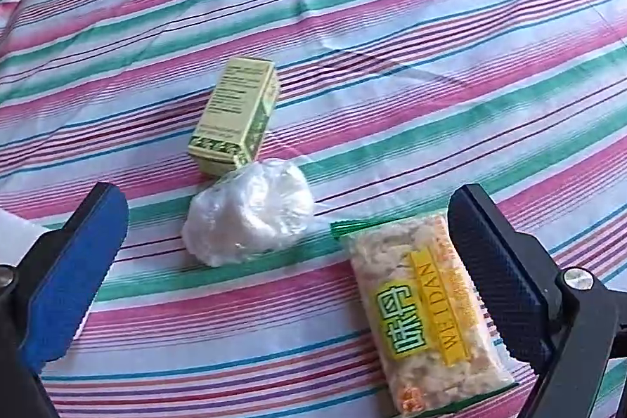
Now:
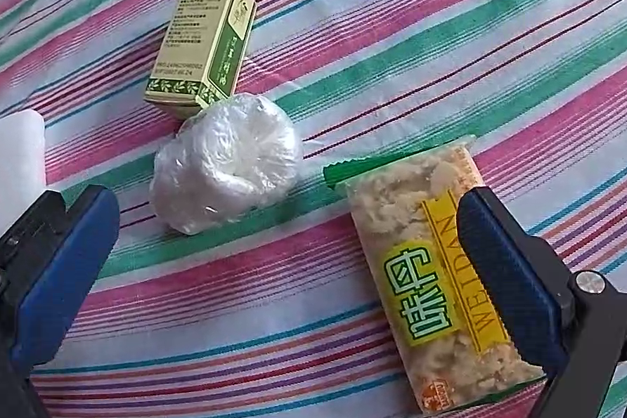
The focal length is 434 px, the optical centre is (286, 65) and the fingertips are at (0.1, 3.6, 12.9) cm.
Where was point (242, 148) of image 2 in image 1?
[270, 200]
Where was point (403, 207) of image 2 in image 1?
[392, 256]
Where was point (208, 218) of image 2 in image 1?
[232, 254]
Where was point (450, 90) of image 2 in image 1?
[431, 175]
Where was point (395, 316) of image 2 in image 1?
[382, 336]
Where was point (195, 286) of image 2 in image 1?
[209, 311]
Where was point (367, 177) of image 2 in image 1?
[366, 232]
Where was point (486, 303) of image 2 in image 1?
[454, 327]
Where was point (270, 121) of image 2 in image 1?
[294, 182]
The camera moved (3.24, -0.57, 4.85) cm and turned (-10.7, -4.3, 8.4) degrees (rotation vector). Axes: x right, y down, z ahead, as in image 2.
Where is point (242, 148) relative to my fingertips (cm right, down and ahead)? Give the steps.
In image 1: (270, 200)
Lens distortion: small
Without the rotation = (270, 200) rotated by (10.7, 4.3, -8.4) degrees = (316, 114)
Disparity in x = 316 − 242 = 74 px
Pixels from centre = 316 − 286 = 30 px
Depth = (focal length × move right − pixels from centre × move ahead) / disparity = (434 × 3.24 − 30 × 4.85) / 74 = (1406.16 − 145.5) / 74 = 1260.66 / 74 = 17.0 cm
Right of the camera = (x − centre x) × depth / focal length = (242 − 286) × 17.0 / 434 = -1.7 cm
Down from the camera = (y − centre y) × depth / focal length = (148 − 65) × 17.0 / 434 = 3.3 cm
From the fingertips = (right, down, depth) − fingertips = (-1.7, 3.3, 17.0) − (0.1, 3.6, 12.9) = (-1.8, -0.3, 4.1) cm
Is that point where the fingertips would close? no
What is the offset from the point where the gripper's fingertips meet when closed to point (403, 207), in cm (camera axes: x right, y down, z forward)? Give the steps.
In image 1: (392, 256)
Lens distortion: too large to triangulate
Depth ≈ 14.4 cm
Right of the camera ≈ 4.1 cm
Down from the camera ≈ 5.0 cm
From the fingertips = (right, down, depth) − fingertips = (4.1, 5.0, 14.4) − (0.1, 3.6, 12.9) = (4.0, 1.4, 1.5) cm
Is that point where the fingertips would close? maybe
